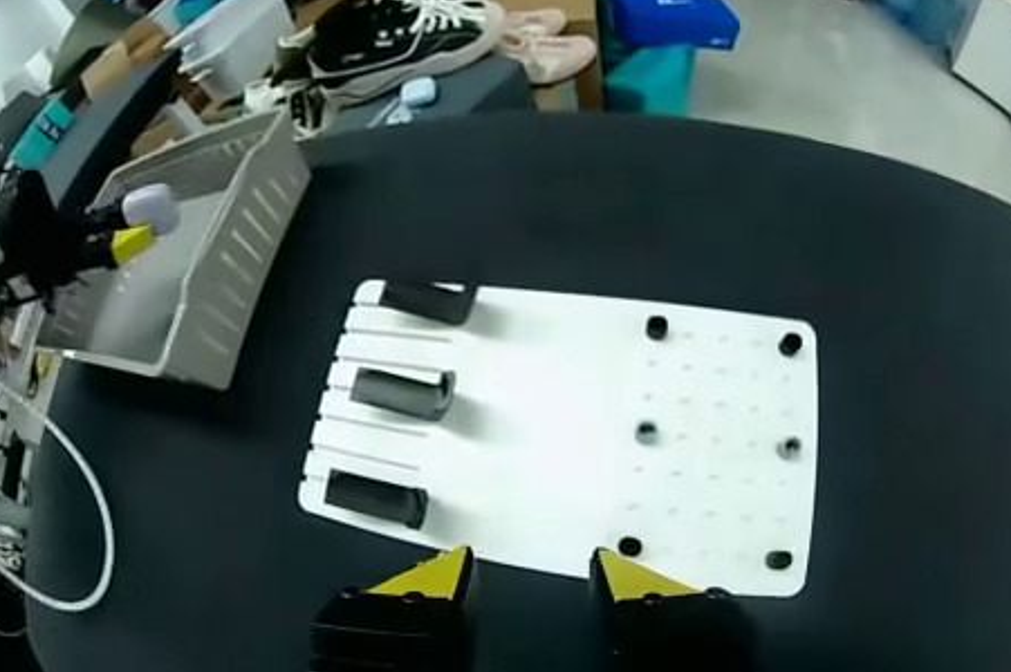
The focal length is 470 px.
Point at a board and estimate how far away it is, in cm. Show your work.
Location: (568, 431)
Edge pixels: (549, 572), (578, 293)
Apparent span = √((578 − 549)² + (572 − 293)²) = 281 px
True span ≈ 16.1 cm
Distance = focal length × true span / apparent span = 470 × 16.1 / 281 = 26.9 cm
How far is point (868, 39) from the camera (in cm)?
141.5
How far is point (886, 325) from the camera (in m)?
0.249
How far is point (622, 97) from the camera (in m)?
0.992
